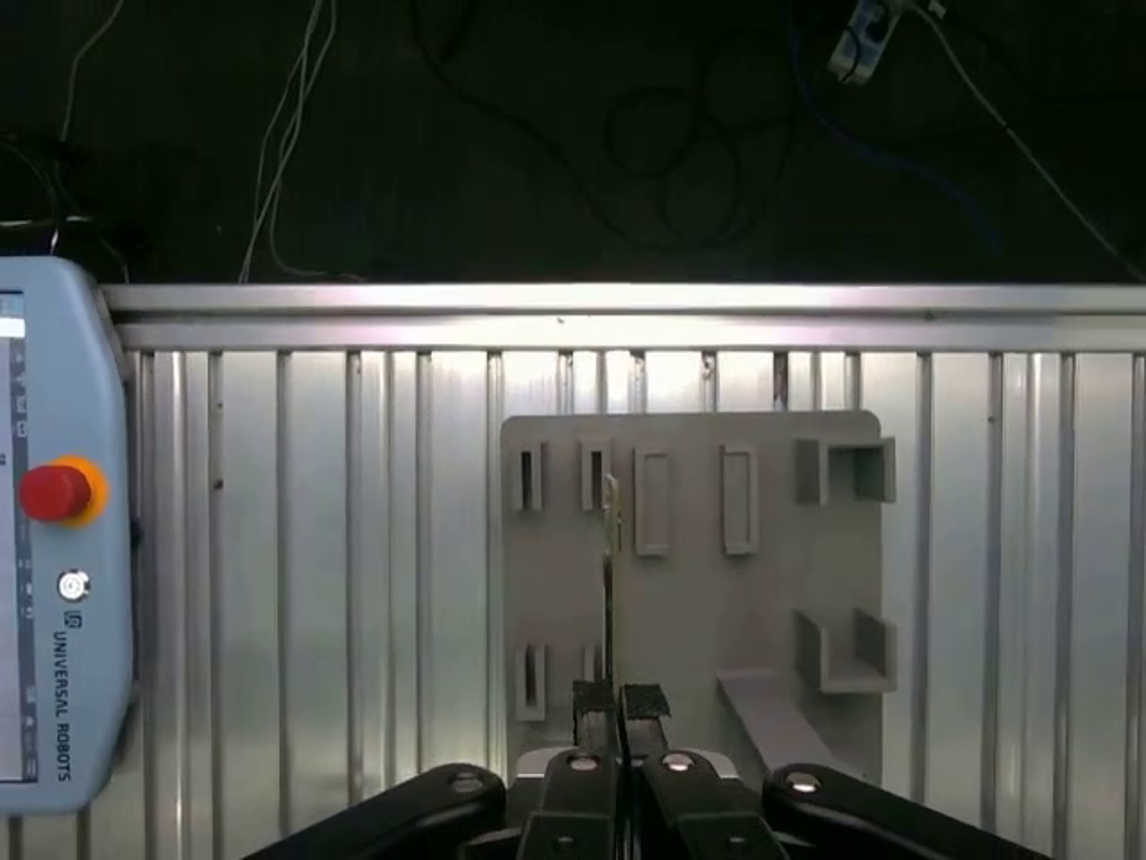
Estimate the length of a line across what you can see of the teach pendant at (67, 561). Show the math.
True size ~ 29.3 cm
Opposite edges: (67, 260), (67, 812)
Size in pixels = 812 - 260 = 552 px
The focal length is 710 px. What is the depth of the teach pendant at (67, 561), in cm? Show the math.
Distance = focal length * true size / size in pixels = 710 * 29.3 / 552 = 37.7 cm
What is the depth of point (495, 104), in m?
1.216
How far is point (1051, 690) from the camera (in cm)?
39.2
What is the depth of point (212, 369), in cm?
40.4
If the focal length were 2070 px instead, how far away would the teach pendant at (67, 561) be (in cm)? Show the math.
Distance = focal length * true size / size in pixels = 2070 * 29.3 / 552 = 109.9 cm
